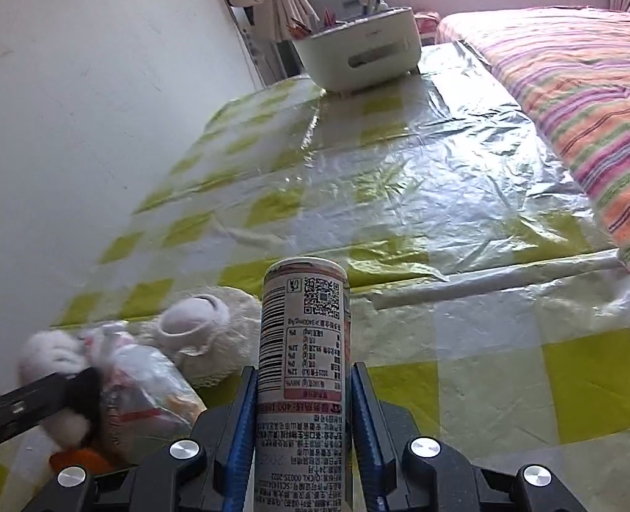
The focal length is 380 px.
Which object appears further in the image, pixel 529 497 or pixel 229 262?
pixel 229 262

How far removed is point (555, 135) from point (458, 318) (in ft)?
1.020

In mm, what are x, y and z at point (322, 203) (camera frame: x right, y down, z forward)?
(7, -48, 341)

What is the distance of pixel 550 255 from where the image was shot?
8.03 inches

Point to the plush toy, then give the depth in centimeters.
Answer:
[54, 369], 15.8 centimeters

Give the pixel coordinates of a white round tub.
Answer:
[360, 46]

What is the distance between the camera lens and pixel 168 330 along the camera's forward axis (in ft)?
0.687

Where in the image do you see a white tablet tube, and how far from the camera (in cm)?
(302, 407), 9.7 cm

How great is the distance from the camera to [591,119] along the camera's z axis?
0.314 meters

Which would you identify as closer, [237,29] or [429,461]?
[429,461]

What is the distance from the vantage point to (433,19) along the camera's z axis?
1722mm

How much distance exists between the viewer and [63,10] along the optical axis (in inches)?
22.31

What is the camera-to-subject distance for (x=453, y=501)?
5.8 centimetres

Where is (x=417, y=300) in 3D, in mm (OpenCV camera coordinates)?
(61, 26, 217)

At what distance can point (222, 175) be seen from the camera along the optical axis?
492 millimetres

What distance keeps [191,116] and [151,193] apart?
1.855 ft

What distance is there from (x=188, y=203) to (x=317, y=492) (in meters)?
0.428

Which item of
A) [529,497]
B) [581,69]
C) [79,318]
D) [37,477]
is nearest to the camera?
[529,497]

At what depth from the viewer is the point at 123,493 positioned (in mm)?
63

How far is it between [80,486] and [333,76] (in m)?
0.612

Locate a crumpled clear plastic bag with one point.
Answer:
[143,394]
